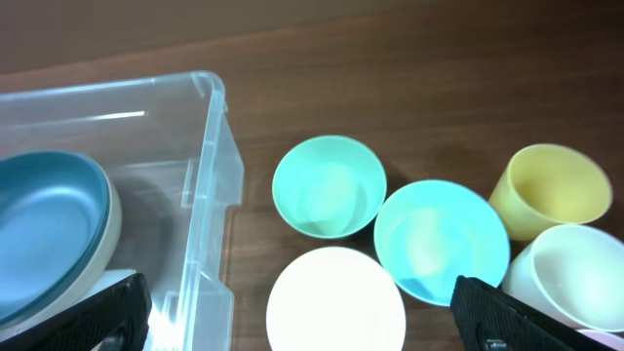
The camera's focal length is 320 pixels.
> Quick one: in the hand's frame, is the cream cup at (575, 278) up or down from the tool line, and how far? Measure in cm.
The TCP, moving up or down in gripper coordinates to center on the cream cup at (575, 278), needs to go 13.3 cm down.
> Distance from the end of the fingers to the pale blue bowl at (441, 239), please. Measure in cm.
28.2 cm, roughly.
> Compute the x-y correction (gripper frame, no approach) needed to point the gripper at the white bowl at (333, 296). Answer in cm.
Aligning the claw with the white bowl at (333, 296) in the tool frame takes 2.4 cm right and 17.6 cm down.
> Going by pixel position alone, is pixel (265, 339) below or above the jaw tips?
In the picture, pixel (265, 339) is below the jaw tips.
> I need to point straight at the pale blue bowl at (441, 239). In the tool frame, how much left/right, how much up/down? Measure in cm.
The gripper should go 13.9 cm right and 13.1 cm down.
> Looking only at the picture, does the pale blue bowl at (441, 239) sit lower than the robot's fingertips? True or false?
False.
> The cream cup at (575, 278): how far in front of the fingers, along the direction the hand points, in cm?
15.0 cm ahead.
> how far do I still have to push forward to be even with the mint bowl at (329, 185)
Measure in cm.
It's 26.9 cm.
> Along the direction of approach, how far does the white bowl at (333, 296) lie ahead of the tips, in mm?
Approx. 169 mm.
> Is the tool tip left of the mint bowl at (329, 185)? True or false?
True
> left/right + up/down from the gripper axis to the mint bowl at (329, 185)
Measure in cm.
The in-plane displacement from the gripper axis to the mint bowl at (329, 185) amounts to 2.2 cm right and 9.9 cm down.
